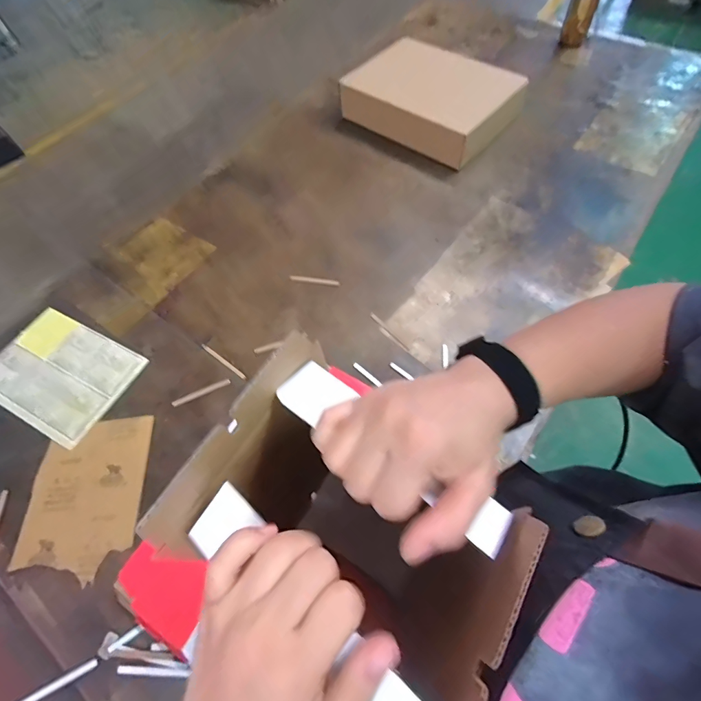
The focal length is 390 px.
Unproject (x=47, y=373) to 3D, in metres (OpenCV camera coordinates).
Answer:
(-0.525, 0.039, 0.685)

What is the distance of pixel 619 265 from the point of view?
0.684 m

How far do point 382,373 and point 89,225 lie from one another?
6.488 feet

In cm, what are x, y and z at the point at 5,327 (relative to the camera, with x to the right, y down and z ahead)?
(-149.3, -10.0, 171.2)

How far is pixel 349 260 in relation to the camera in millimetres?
751

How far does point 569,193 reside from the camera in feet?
2.526

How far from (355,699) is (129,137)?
2.592 meters

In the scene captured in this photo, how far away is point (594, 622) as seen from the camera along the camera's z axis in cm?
17.0

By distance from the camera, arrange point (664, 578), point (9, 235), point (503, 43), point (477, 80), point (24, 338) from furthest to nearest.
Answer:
point (9, 235), point (503, 43), point (477, 80), point (24, 338), point (664, 578)

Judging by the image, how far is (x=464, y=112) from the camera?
97.0cm

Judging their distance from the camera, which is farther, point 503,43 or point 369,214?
point 503,43

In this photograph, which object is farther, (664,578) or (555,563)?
(555,563)

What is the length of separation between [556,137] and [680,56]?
1.725 feet

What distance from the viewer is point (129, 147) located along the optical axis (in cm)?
208.2

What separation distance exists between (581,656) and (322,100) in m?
1.219

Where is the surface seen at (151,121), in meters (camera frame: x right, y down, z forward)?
(-1.109, -1.278, 2.167)

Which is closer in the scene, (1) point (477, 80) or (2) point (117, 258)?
(2) point (117, 258)

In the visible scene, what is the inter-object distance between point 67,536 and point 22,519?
0.265ft

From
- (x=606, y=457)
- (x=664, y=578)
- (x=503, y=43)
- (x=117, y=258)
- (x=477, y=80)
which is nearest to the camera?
(x=664, y=578)

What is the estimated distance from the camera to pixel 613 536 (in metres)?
0.199

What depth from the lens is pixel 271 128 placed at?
103.1 centimetres

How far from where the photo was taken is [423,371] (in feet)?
2.114

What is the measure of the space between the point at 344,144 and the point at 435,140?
21.0 centimetres
